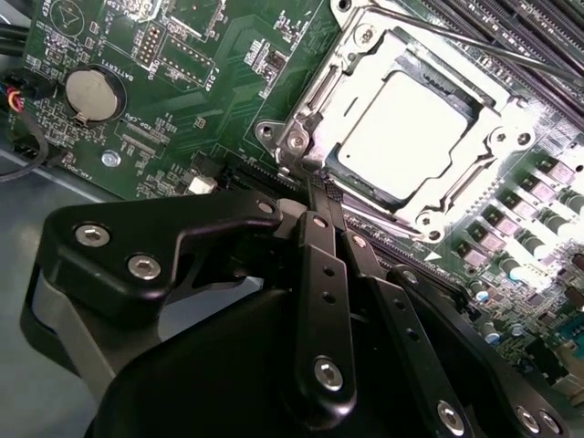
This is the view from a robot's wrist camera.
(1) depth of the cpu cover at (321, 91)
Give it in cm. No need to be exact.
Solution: 14 centimetres from the camera.
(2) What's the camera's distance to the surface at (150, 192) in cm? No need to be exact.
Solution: That's 17 centimetres.
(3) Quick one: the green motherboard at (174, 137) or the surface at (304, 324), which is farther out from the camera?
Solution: The farther one is the green motherboard at (174, 137).
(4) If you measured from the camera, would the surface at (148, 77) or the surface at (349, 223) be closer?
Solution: The surface at (148, 77), it seems.
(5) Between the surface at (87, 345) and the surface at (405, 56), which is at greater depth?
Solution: The surface at (405, 56) is further.
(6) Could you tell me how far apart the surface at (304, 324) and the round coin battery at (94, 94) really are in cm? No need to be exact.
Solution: Estimated: 13 centimetres.
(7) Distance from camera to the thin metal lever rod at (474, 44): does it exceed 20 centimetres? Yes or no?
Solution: No.
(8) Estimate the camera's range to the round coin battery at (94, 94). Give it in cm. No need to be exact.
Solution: About 14 centimetres from the camera.
